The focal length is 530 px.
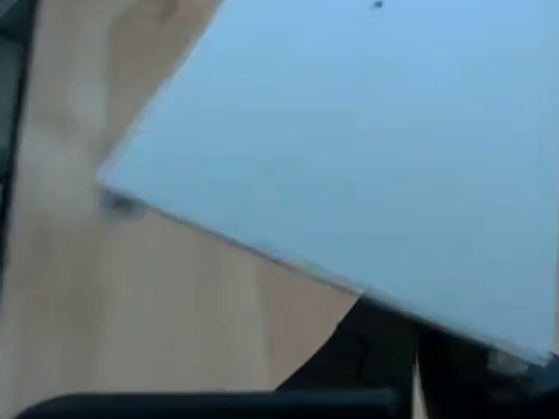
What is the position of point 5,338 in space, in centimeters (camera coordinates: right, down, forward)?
(-20.1, 9.6, 43.1)

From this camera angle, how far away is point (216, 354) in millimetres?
294

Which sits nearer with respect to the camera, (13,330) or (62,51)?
(13,330)

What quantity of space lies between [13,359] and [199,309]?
18.2 centimetres

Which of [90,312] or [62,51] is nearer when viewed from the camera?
[90,312]

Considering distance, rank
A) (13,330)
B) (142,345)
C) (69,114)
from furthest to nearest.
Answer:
(69,114), (13,330), (142,345)

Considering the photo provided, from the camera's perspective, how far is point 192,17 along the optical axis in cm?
42.4

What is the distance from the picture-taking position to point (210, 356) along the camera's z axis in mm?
297

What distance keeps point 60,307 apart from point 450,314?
0.382 m

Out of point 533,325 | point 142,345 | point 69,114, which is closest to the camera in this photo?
point 533,325

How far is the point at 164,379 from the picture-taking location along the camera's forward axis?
1.026 feet

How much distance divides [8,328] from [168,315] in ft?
0.570

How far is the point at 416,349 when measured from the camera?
8.2 cm

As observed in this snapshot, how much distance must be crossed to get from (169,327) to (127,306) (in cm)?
4.5

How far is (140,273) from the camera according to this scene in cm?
35.8

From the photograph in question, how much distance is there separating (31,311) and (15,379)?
4.8cm

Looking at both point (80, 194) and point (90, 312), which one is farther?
point (80, 194)

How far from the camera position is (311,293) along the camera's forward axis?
269mm

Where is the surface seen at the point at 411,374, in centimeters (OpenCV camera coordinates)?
(1.7, 2.1, 6.6)

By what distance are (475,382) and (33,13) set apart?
0.686 meters

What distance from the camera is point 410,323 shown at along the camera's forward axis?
0.076 meters

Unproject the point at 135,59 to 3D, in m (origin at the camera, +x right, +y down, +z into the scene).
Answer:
(-0.117, -0.125, 0.457)

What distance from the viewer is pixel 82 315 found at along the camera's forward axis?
1.253 ft
